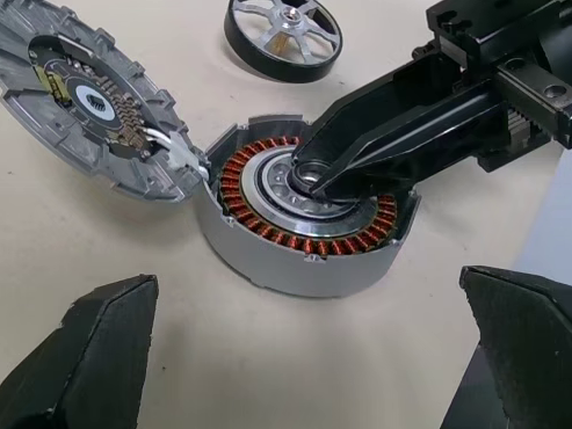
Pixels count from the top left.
Question: Camera-wise, the surface at (172, 74) or the spoked rotor at (284, 29), which is closer?
Answer: the surface at (172, 74)

Question: quick q: the surface at (350, 260) under 10 centimeters from the cam?
Answer: no

Question: Does the surface at (255, 290) sit beyond the 8 centimeters mark from the camera?
Answer: yes

Question: What distance is the surface at (138, 143) from the camera at?
Answer: about 15.3 centimeters

Question: Is the surface at (238, 305) at less than 30 centimeters from the camera?
Answer: yes

